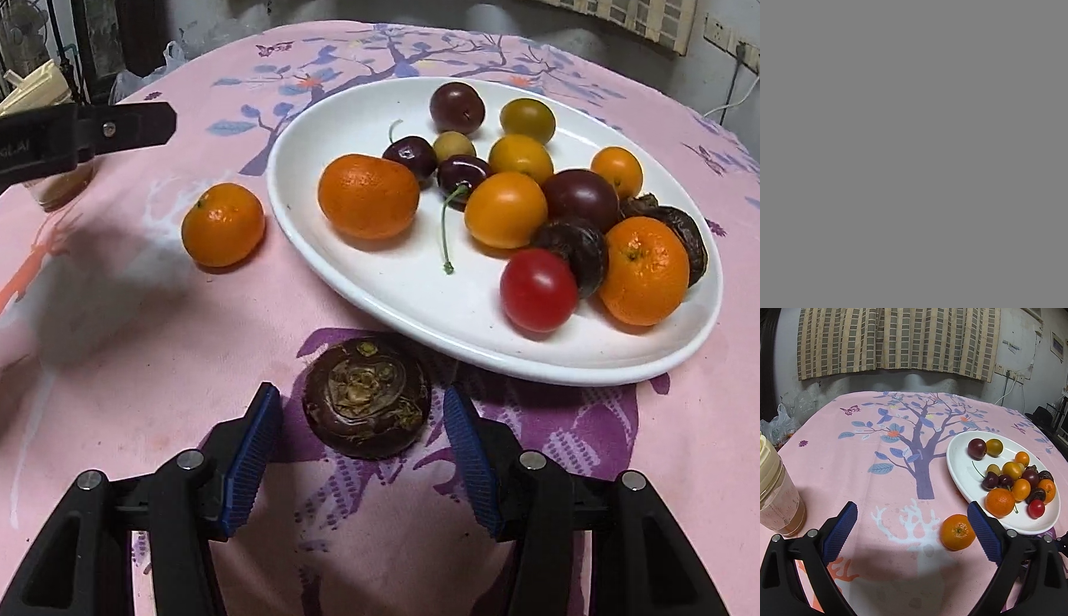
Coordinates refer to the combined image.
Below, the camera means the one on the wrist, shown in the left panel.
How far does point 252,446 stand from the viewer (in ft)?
0.283

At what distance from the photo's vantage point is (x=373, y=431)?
103 millimetres

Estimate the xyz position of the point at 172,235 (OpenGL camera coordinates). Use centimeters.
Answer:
(-11.9, 4.1, -18.0)

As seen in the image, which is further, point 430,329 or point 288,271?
point 288,271

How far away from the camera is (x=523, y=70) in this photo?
0.352 meters

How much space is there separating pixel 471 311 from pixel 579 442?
0.067 m

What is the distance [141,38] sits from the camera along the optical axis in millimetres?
907

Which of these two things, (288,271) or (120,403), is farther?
(288,271)

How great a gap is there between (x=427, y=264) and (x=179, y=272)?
0.122 metres

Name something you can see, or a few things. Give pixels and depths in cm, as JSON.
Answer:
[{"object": "shiny red tomato", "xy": [538, 290], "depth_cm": 11.8}, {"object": "dark round fruit", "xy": [367, 406], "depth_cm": 10.5}, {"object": "white plate", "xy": [674, 345], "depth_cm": 10.4}]

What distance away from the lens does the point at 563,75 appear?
0.369m

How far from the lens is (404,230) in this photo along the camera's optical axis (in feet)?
0.552

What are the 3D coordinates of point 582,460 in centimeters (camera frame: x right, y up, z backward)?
(7.3, -5.5, -10.8)

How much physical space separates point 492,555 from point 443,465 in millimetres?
37

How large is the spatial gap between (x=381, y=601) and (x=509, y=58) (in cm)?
54.4

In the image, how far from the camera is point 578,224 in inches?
4.79

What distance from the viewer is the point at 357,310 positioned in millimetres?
147

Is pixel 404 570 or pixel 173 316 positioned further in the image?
pixel 173 316
